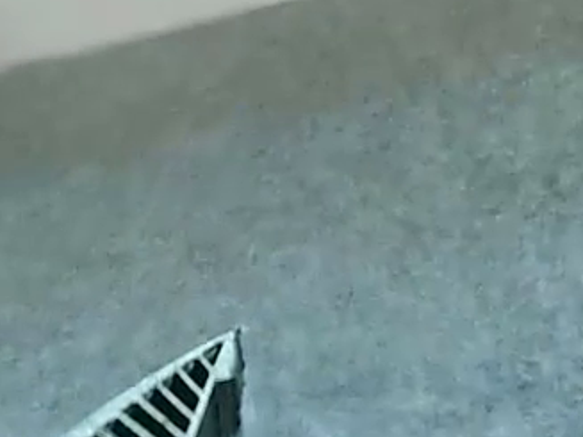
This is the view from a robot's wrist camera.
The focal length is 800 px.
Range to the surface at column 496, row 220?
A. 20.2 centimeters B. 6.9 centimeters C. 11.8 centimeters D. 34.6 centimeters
D
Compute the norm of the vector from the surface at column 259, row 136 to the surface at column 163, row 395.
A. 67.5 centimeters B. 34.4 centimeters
B
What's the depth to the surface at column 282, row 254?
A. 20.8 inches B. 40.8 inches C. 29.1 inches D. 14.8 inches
D
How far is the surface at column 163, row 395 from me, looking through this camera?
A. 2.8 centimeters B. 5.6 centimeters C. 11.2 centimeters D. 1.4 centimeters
C
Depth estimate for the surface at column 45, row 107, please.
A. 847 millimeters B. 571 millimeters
B
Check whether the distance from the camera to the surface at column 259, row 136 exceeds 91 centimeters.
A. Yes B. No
B
